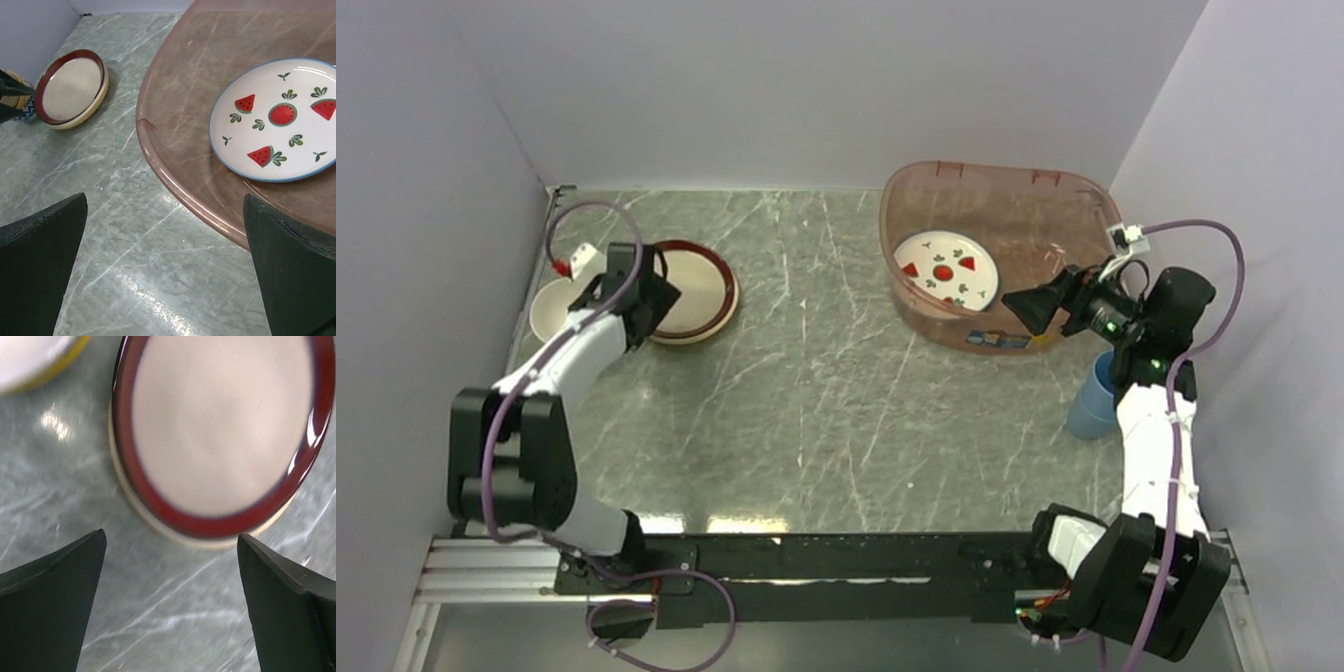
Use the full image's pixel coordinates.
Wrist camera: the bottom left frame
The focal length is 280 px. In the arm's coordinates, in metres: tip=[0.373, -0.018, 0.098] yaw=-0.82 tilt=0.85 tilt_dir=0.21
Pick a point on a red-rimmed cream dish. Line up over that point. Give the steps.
Red-rimmed cream dish: pixel (224, 434)
Going straight down, the gripper lands at: (122, 511)
Error right in the image: about 0.083 m
Error up in the image: about 0.063 m
Image right, in the arm's axes = (cos(yaw), sin(yaw)) = (cos(-0.82), sin(-0.82)) = (0.682, -0.731)
Image up, in the arm's axes = (-sin(yaw), cos(yaw)) = (0.731, 0.682)
Move = error right * image right + error up * image up = 0.083 * (0.682, -0.731) + 0.063 * (0.731, 0.682) = (0.103, -0.018) m
New position = tip + move = (0.373, -0.018) + (0.103, -0.018) = (0.476, -0.036) m
Length of the move = sqrt(0.103^2 + (-0.018)^2) = 0.105 m
Lined up before the move (within 0.02 m)? 0.105 >= 0.02, so no
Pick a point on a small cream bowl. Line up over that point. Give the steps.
Small cream bowl: pixel (7, 360)
Going straight down, the gripper lands at: (122, 511)
Error right in the image: about -0.068 m
Error up in the image: about 0.073 m
Image right, in the arm's axes = (cos(yaw), sin(yaw)) = (cos(-0.82), sin(-0.82)) = (0.682, -0.731)
Image up, in the arm's axes = (-sin(yaw), cos(yaw)) = (0.731, 0.682)
Move = error right * image right + error up * image up = -0.068 * (0.682, -0.731) + 0.073 * (0.731, 0.682) = (0.007, 0.099) m
New position = tip + move = (0.373, -0.018) + (0.007, 0.099) = (0.380, 0.081) m
Length of the move = sqrt(0.007^2 + 0.099^2) = 0.099 m
Lined up before the move (within 0.02 m)? 0.099 >= 0.02, so no
